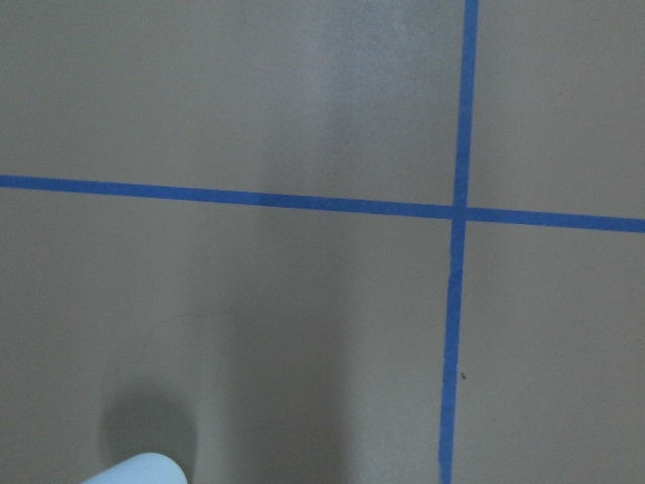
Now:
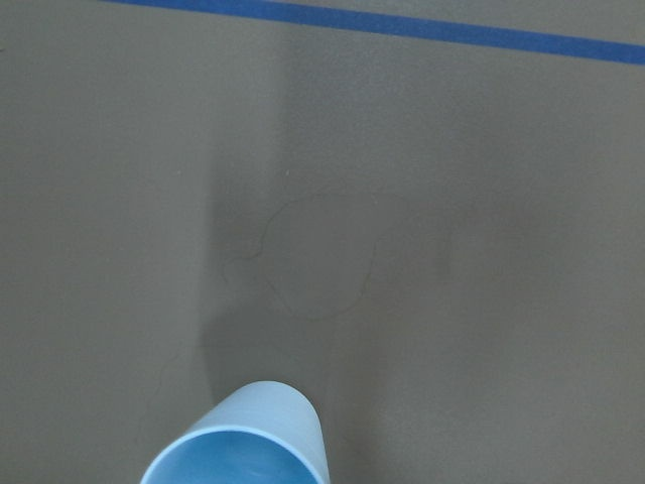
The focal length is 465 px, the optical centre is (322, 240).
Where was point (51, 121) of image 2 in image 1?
[27, 250]
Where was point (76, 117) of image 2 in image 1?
[43, 247]
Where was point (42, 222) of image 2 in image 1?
[22, 322]
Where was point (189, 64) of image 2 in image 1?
[120, 205]
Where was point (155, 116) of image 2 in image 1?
[98, 243]
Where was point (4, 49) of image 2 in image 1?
out of view
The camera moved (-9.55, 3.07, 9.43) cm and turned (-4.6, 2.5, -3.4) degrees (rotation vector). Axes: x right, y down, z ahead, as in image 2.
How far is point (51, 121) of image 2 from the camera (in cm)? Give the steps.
Same point in image 1: (27, 250)
Lens distortion: small
Without the rotation = (27, 250) rotated by (4.6, -2.5, 3.4) degrees = (-2, 194)
Disparity in y = 194 − 121 = 73 px
Pixels from centre = 194 − 240 = -46 px
Depth = (focal length × move down − pixels from centre × move ahead) ÷ disparity = (465 × 3.07 − (-46) × 9.43) ÷ 73 = (1427.55 − (-433.78)) ÷ 73 = 1861.33 ÷ 73 = 25.5 cm
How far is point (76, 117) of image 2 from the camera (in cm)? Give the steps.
Same point in image 1: (43, 247)
Lens distortion: small
Without the rotation = (43, 247) rotated by (4.6, -2.5, 3.4) degrees = (15, 192)
Disparity in y = 192 − 117 = 75 px
Pixels from centre = 192 − 240 = -48 px
Depth = (focal length × move down − pixels from centre × move ahead) ÷ disparity = (465 × 3.07 − (-48) × 9.43) ÷ 75 = (1427.55 − (-452.64)) ÷ 75 = 1880.19 ÷ 75 = 25.1 cm
